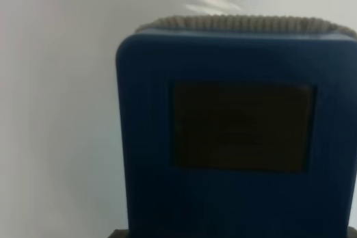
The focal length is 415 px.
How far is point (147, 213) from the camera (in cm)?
9.9
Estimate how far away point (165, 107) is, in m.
0.090
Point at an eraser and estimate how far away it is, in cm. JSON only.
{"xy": [242, 178], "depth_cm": 9.4}
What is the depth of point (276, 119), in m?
0.089
